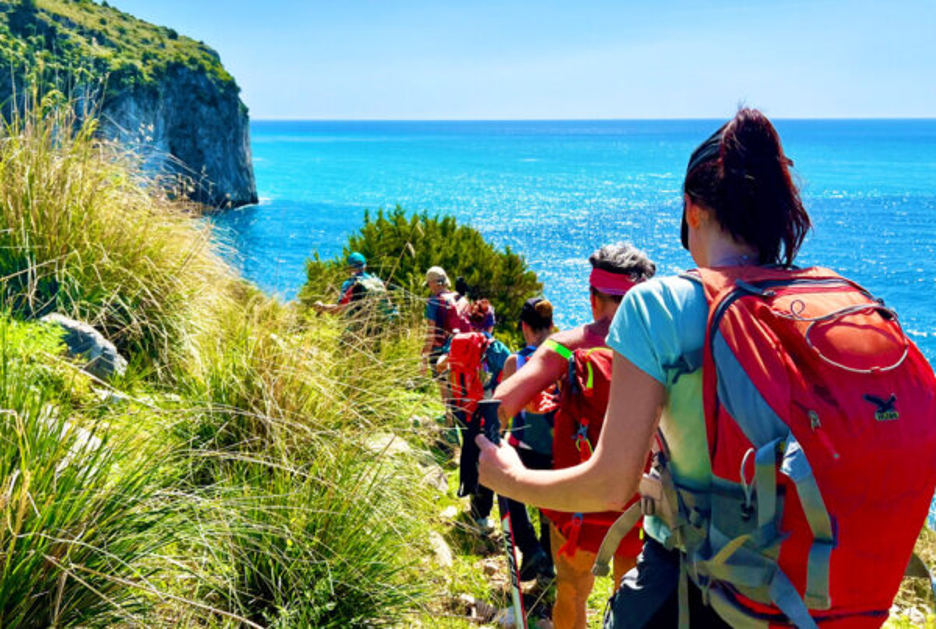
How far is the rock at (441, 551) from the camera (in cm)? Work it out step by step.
Edge pixels: (433, 530), (447, 567)
Actual span ≈ 21.8 cm
Span in pixels = √((447 − 433)² + (567 − 530)²) = 40 px
Focal length ≈ 700 px
Distance = focal length × actual span ÷ span in pixels = 700 × 21.8 ÷ 40 = 381.5 cm
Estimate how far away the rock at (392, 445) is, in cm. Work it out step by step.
Edge pixels: (365, 444), (409, 444)
Actual span ≈ 22.5 cm
Span in pixels = 409 − 365 = 44 px
Distance = focal length × actual span ÷ span in pixels = 700 × 22.5 ÷ 44 = 358.0 cm
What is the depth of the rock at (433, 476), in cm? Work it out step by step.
Edge pixels: (436, 464), (436, 490)
Actual span ≈ 16.3 cm
Span in pixels = 490 − 464 = 26 px
Distance = focal length × actual span ÷ span in pixels = 700 × 16.3 ÷ 26 = 438.8 cm
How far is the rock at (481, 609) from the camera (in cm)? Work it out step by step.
Edge pixels: (458, 598), (498, 614)
Actual span ≈ 22.1 cm
Span in pixels = √((498 − 458)² + (614 − 598)²) = 43 px
Distance = focal length × actual span ÷ span in pixels = 700 × 22.1 ÷ 43 = 359.8 cm
